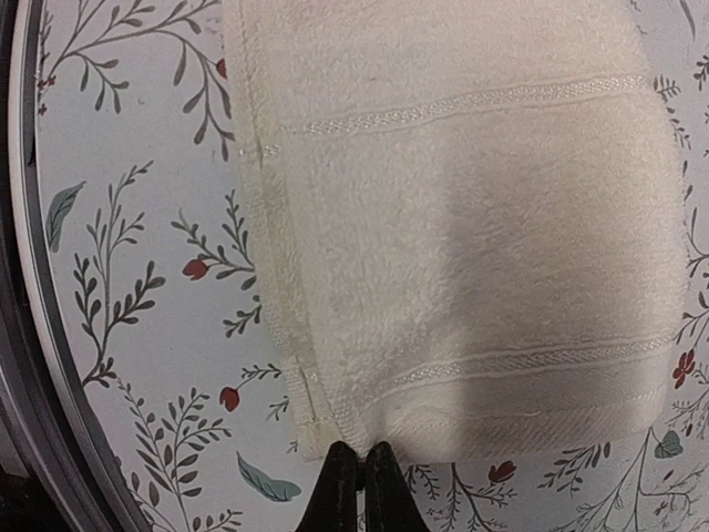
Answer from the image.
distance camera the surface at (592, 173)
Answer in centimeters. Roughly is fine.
9 cm from the camera.
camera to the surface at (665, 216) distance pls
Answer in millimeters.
96 mm, roughly.
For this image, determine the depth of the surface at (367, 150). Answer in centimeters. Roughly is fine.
10 cm, roughly.
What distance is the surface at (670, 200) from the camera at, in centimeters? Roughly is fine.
10 cm from the camera.
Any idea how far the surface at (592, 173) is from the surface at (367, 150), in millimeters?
That's roughly 67 mm.
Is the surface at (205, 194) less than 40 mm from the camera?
nope
